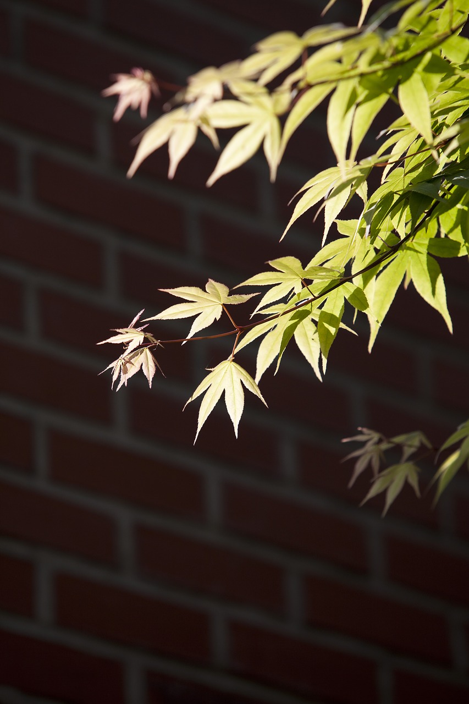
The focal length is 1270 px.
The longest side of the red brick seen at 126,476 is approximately 19.3 centimetres.
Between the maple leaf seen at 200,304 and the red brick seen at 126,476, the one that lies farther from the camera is the red brick.
